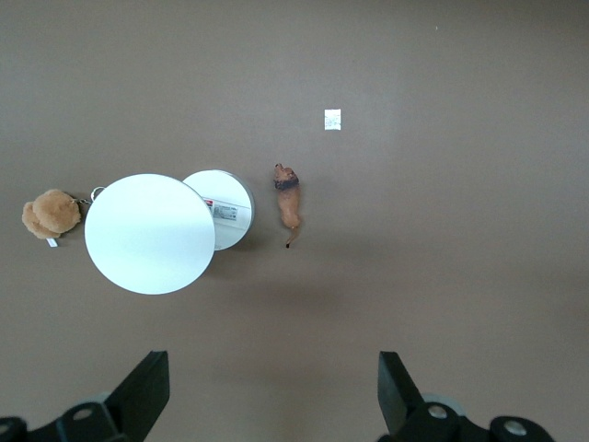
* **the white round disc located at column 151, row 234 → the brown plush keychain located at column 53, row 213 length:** 29.2 centimetres
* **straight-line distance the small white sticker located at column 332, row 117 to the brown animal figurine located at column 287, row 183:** 13.5 centimetres
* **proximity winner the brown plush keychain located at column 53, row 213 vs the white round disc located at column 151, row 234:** the white round disc
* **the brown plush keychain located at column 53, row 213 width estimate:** 7.7 centimetres
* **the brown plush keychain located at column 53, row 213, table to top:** 4.2 centimetres
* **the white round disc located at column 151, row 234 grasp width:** 11.8 centimetres
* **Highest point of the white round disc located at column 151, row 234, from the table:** 22.8 centimetres
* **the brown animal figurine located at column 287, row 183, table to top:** 7.5 centimetres
